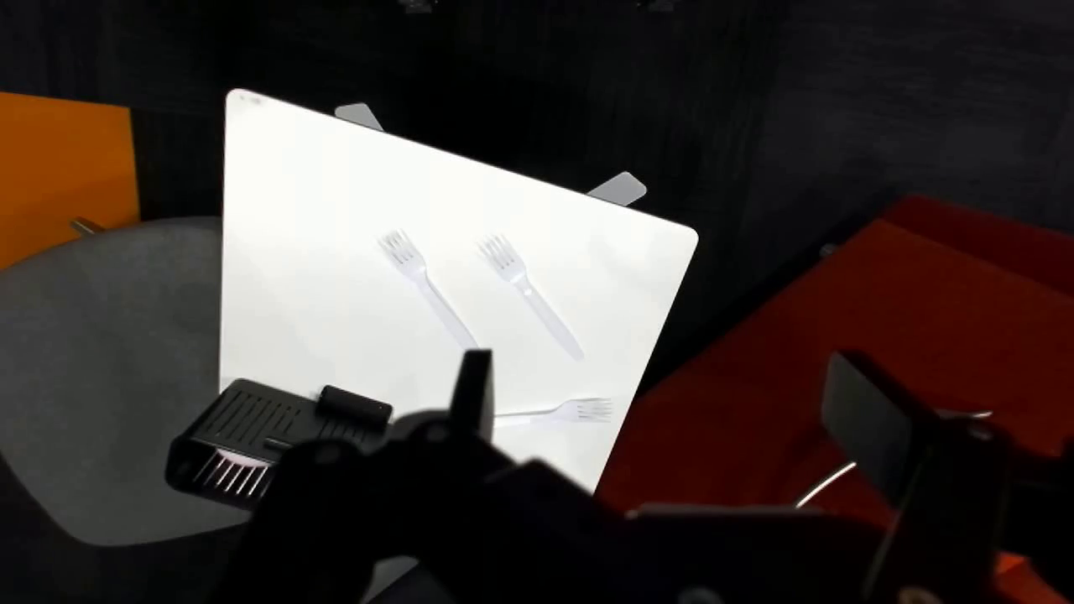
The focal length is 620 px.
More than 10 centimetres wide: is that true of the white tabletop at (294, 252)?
Yes.

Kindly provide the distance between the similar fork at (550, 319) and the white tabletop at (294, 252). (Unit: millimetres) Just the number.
257

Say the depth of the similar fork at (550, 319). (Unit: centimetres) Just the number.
62.7

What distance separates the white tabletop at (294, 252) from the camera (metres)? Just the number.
0.589

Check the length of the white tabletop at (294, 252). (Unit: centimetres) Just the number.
43.3

